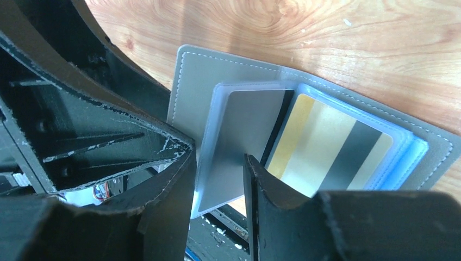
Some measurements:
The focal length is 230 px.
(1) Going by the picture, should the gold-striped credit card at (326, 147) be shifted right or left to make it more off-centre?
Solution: right
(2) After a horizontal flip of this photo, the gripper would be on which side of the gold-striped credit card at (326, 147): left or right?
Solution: right
